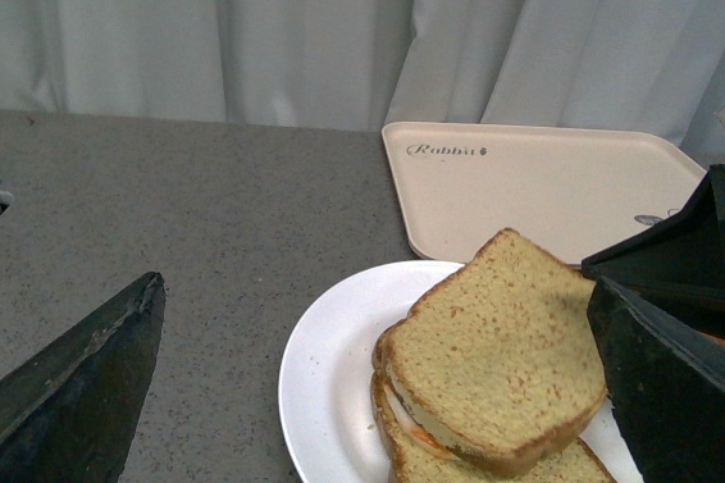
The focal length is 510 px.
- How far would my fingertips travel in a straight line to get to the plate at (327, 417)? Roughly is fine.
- 22 centimetres.
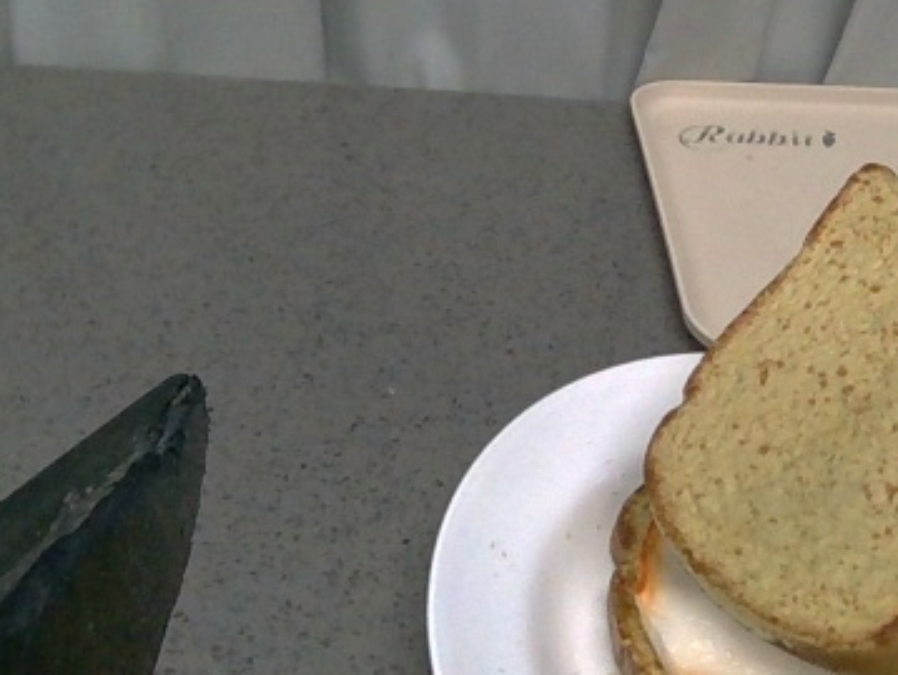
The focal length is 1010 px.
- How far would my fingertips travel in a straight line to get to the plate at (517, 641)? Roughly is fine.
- 23 centimetres.
